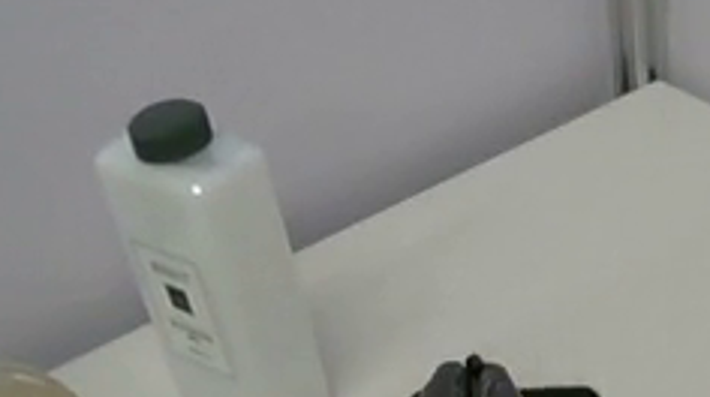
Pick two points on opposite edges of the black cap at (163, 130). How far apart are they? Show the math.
Real size ~ 3.8 cm
Endpoints: (127, 130), (212, 130)
Apparent size = 212 - 127 = 85 px
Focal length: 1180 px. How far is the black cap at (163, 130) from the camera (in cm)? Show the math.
Distance from the camera = focal length * real size / apparent size = 1180 * 3.8 / 85 = 52.8 cm
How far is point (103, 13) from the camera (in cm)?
63.4
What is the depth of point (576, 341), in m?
0.636
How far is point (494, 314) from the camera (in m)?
0.665
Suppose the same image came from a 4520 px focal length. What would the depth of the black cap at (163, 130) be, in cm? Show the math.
Distance from the camera = focal length * real size / apparent size = 4520 * 3.8 / 85 = 202.1 cm
